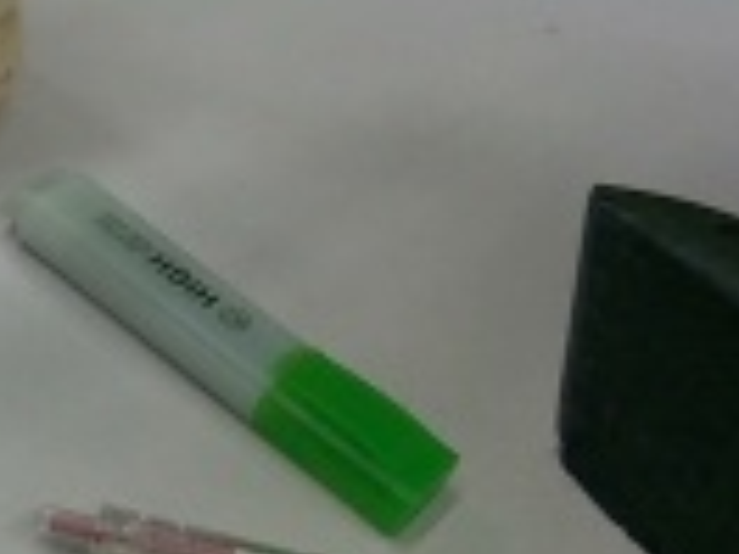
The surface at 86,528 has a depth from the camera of 0.236 meters.
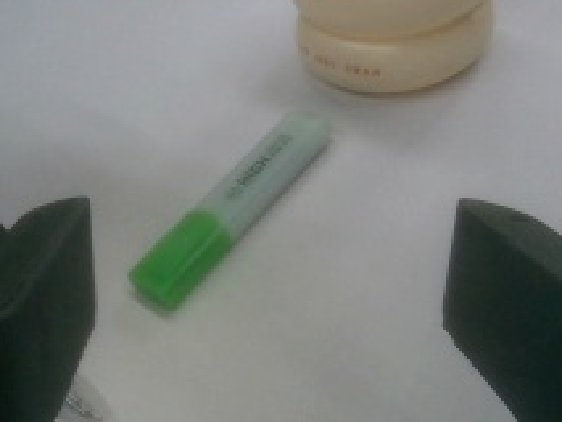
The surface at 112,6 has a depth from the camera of 0.427 meters.
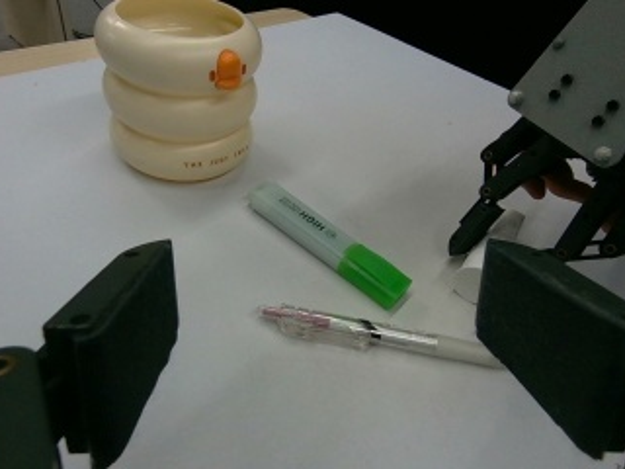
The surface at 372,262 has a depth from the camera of 0.257 meters.
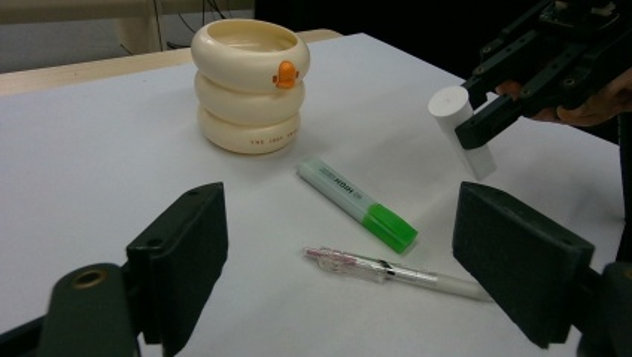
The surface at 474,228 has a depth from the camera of 0.090 meters.
